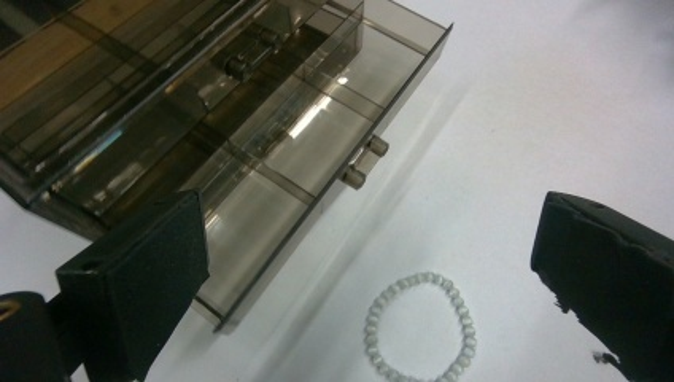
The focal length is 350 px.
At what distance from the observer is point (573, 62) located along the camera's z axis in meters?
0.293

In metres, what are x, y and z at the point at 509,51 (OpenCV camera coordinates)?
(0.150, -0.122, 0.299)

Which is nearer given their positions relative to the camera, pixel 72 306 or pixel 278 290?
pixel 72 306

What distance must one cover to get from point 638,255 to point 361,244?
0.168 metres

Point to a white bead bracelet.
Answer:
(422, 330)

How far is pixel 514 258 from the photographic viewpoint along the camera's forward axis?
0.722 ft

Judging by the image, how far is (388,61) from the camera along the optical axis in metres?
0.293

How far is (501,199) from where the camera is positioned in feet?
0.780

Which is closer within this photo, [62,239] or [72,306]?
[72,306]

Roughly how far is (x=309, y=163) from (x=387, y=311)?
0.372 feet

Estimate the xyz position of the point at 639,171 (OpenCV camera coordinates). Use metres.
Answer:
(0.220, -0.015, 0.248)

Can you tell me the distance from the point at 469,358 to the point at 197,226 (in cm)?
17.7

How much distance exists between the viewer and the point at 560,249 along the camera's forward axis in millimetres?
77

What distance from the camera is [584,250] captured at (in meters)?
0.071

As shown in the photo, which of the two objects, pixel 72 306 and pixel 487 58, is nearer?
pixel 72 306

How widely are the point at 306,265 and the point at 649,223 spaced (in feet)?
0.761

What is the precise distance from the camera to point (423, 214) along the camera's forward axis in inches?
9.17

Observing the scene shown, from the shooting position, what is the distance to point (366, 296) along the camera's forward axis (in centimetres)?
20.9
